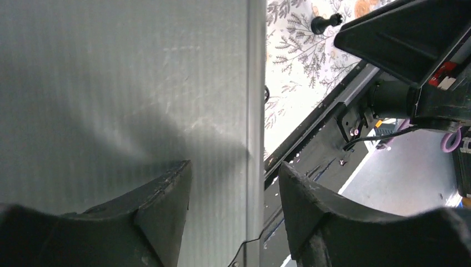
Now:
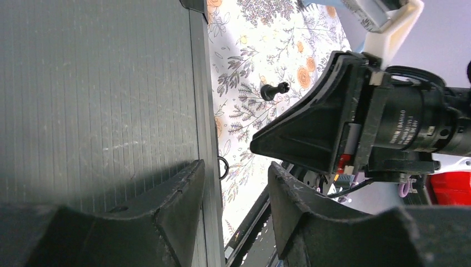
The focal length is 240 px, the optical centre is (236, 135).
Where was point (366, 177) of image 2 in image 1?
[410, 124]
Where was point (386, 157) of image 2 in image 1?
[440, 103]
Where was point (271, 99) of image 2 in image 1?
[321, 33]
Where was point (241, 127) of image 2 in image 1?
[286, 60]
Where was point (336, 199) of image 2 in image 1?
[375, 145]
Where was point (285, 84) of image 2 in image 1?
[339, 16]
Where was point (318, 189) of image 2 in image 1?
[356, 132]
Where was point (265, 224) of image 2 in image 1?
[297, 154]
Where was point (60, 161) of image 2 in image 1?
[135, 56]
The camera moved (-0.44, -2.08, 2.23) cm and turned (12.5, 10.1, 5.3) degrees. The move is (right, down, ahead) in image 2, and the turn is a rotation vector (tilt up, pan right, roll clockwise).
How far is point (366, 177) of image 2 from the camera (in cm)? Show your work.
In image 1: (410, 124)
Lens distortion: small
Corrected for the turn = (410, 124) rotated by (-12.5, -10.1, -5.3) degrees = (354, 162)
Parallax in y = 162 - 177 = -15 px
Pixels from centre = 162 - 135 = 27 px
Depth = (focal length × move down - pixels from centre × move ahead) / parallax = (240 × (-2.08) - 27 × 2.23) / (-15) = (-499.2 - 60.21) / (-15) = -559.41 / (-15) = 37.3 cm
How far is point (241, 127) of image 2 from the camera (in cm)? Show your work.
In image 1: (286, 60)
Lens distortion: small
Corrected for the turn = (286, 60) rotated by (-12.5, -10.1, -5.3) degrees = (237, 113)
Parallax in y = 113 - 127 = -14 px
Pixels from centre = 113 - 135 = -22 px
Depth = (focal length × move down - pixels from centre × move ahead) / parallax = (240 × (-2.08) - (-22) × 2.23) / (-14) = (-499.2 - (-49.06)) / (-14) = -450.14 / (-14) = 32.2 cm
